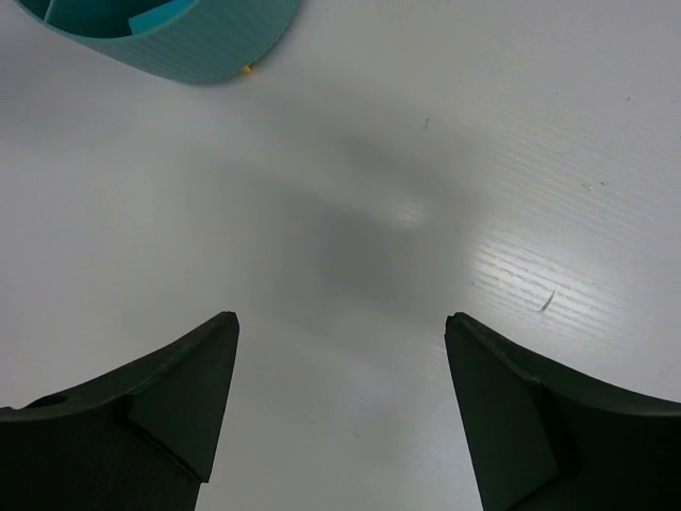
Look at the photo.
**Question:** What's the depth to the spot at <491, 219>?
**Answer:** Its depth is about 25.5 centimeters.

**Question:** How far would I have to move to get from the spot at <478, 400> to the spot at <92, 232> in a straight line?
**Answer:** Straight line: 30.6 centimeters.

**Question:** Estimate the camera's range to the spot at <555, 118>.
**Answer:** Estimated at 24.2 centimeters.

